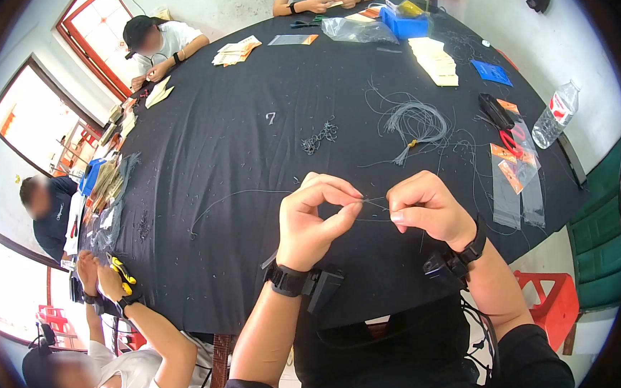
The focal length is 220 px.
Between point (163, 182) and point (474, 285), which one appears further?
point (163, 182)

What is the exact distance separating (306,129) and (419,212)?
30.5 centimetres

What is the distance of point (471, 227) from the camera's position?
0.697 feet

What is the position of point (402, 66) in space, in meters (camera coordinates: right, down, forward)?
(0.245, -0.336, 0.470)

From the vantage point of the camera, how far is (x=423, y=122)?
1.270 ft

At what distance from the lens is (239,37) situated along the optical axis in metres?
0.763

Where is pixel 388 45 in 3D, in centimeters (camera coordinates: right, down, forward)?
(23.7, -44.1, 51.1)

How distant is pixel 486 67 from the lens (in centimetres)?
42.7

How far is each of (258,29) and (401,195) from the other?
0.962m

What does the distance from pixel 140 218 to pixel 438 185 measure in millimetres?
642

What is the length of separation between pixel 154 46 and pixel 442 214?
133.2 centimetres

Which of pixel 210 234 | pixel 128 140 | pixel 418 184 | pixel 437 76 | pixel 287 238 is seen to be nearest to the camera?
pixel 418 184

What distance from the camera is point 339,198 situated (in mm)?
235

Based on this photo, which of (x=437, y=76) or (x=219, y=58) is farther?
(x=219, y=58)

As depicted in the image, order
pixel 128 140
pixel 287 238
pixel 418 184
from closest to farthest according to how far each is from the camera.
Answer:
pixel 418 184, pixel 287 238, pixel 128 140

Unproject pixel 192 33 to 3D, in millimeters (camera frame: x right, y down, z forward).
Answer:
(-616, -857, 793)

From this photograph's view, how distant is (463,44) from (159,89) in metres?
1.259

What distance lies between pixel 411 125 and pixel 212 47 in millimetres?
984

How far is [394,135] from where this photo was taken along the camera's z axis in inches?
15.31

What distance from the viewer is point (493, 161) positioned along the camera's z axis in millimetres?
323

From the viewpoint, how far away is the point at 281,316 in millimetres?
243

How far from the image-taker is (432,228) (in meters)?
0.195

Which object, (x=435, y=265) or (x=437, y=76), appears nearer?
(x=435, y=265)
